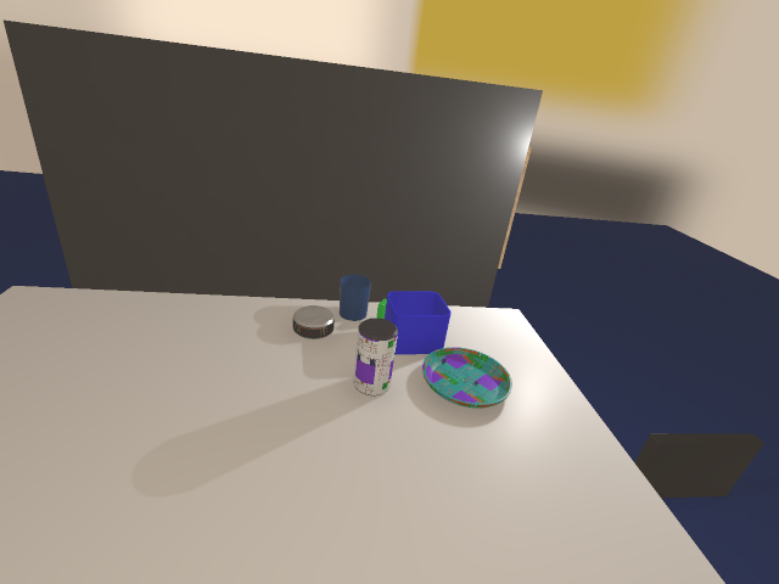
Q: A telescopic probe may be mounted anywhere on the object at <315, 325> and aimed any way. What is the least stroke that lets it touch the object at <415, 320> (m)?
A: 0.105 meters
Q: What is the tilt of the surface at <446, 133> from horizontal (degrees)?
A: 90 degrees
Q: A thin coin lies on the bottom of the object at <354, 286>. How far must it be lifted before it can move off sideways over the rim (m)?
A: 0.080 meters
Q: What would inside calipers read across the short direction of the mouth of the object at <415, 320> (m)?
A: 0.095 meters
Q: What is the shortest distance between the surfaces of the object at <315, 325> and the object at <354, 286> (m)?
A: 0.035 meters
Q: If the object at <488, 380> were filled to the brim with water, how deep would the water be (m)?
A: 0.020 meters
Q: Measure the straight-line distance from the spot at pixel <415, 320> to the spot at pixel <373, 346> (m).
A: 0.159 meters
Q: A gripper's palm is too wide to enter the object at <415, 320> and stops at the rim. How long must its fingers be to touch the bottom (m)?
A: 0.086 meters
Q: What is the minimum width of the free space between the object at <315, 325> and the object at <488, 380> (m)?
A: 0.205 meters
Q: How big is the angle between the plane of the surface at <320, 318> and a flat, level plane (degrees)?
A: 2 degrees
